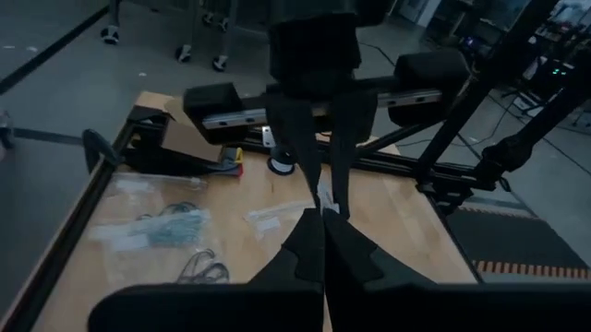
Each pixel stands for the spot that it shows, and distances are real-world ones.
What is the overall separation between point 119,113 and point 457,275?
1.940 metres

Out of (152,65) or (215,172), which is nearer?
(215,172)

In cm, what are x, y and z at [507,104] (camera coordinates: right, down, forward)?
(308.5, -94.0, 434.7)

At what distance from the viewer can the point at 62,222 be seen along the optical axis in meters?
0.428

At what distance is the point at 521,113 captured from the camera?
13.063 ft

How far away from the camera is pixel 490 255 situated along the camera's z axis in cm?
177.0

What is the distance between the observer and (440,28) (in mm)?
5733

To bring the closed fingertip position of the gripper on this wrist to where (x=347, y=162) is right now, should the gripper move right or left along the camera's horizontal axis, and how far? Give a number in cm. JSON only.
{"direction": "right", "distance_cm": 2.1}

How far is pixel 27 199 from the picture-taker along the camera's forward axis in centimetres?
121.3

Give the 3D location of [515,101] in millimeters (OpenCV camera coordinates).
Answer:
(3202, -979, 4337)

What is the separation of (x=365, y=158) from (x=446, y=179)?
0.836ft

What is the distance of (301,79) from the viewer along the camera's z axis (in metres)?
0.202

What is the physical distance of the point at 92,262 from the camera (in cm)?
41.3

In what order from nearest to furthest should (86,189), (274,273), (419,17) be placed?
1. (274,273)
2. (86,189)
3. (419,17)

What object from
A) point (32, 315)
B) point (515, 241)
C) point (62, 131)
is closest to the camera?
point (32, 315)

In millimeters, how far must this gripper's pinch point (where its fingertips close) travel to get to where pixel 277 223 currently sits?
466

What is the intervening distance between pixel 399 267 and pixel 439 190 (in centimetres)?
88.7

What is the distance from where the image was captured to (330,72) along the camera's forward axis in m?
0.205

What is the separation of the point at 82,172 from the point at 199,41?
6.811ft

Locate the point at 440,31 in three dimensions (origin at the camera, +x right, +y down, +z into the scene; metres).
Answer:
(2.762, -2.653, 5.742)

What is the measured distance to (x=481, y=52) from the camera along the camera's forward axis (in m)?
5.234

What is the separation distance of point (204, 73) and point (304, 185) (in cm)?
220.4

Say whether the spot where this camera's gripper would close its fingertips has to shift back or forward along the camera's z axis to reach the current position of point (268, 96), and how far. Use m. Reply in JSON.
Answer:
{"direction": "forward", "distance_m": 0.102}

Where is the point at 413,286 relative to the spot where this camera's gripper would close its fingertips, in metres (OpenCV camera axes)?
(0.007, -0.002, -0.066)

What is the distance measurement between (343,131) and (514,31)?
24.20 inches

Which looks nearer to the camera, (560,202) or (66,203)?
(66,203)

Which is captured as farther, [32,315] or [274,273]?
[32,315]
